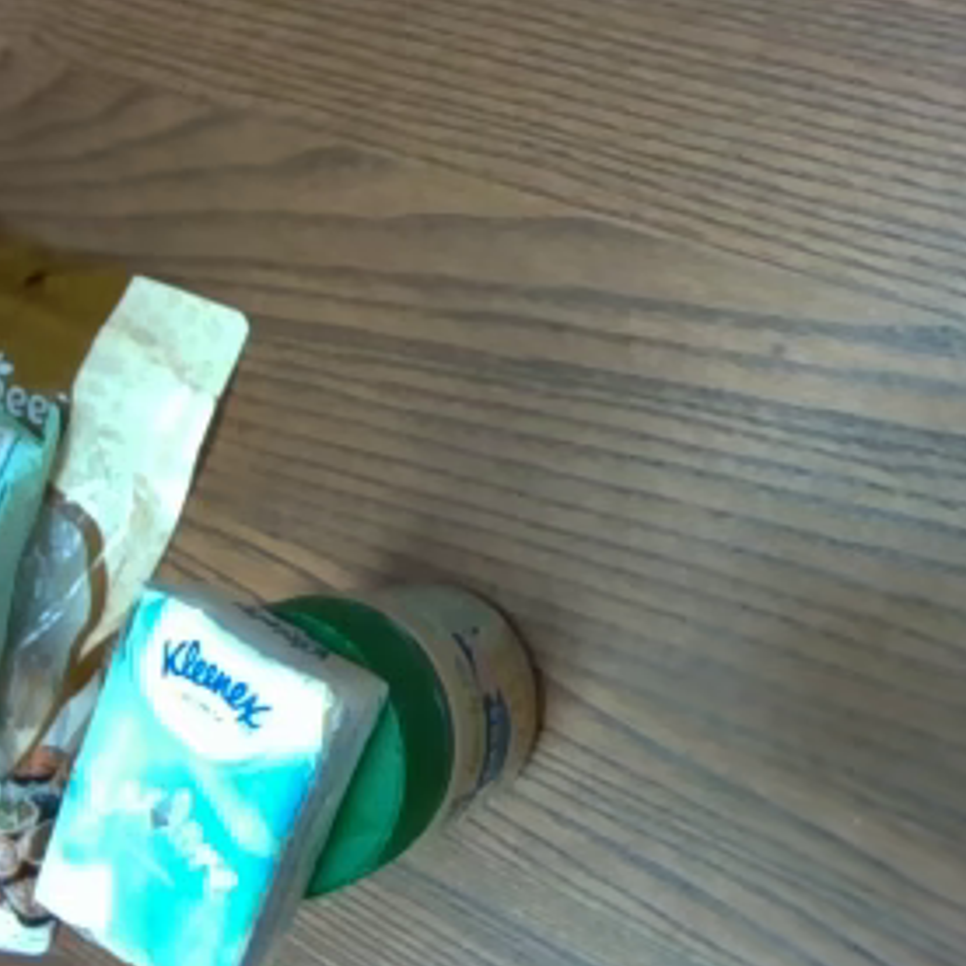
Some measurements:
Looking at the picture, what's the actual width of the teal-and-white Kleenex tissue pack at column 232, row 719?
~54mm
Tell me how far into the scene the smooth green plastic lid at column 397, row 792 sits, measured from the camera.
~241mm
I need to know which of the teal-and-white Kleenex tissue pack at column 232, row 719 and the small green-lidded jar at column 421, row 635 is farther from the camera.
the small green-lidded jar
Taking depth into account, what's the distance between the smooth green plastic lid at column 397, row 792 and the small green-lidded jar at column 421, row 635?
~42mm
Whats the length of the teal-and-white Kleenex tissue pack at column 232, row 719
~76mm
